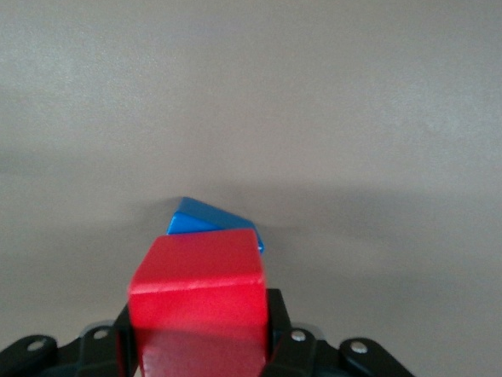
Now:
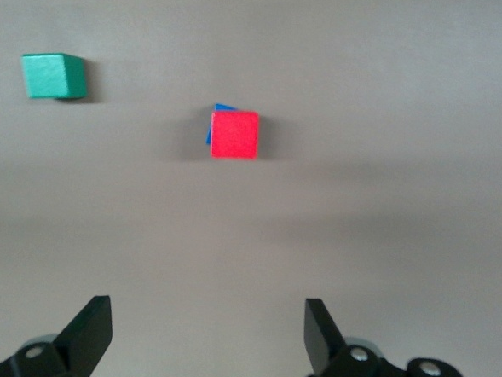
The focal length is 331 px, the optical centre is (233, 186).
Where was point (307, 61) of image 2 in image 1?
[370, 138]
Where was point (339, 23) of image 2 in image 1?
[439, 75]
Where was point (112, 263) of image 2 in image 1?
out of view
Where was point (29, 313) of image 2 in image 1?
out of view
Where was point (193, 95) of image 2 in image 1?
[137, 176]
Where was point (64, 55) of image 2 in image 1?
out of view
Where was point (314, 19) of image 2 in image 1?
[395, 60]
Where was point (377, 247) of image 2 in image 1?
out of view
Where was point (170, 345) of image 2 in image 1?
out of view
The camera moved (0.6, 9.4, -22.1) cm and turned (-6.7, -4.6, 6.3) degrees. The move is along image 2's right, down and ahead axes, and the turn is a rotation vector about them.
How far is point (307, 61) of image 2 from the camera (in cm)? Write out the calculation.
Same point in image 1: (370, 138)
Lens distortion: small
Without the rotation = (370, 138) rotated by (6.7, 4.6, -6.3) degrees = (398, 78)
Shift in x = 398 − 307 = 91 px
Pixels from centre = 398 − 233 = 165 px
Depth = (focal length × move right − pixels from centre × move ahead) / shift = (331 × 0.6 − 165 × (-22.1)) / 91 = (198.6 − (-3646.5)) / 91 = 3845.1 / 91 = 42.3 cm
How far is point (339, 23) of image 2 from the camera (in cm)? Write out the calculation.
Same point in image 1: (439, 75)
Lens distortion: small
Without the rotation = (439, 75) rotated by (6.7, 4.6, -6.3) degrees = (473, -4)
Shift in x = 473 − 339 = 134 px
Pixels from centre = 473 − 233 = 240 px
Depth = (focal length × move right − pixels from centre × move ahead) / shift = (331 × 0.6 − 240 × (-22.1)) / 134 = (198.6 − (-5304)) / 134 = 5502.6 / 134 = 41.1 cm
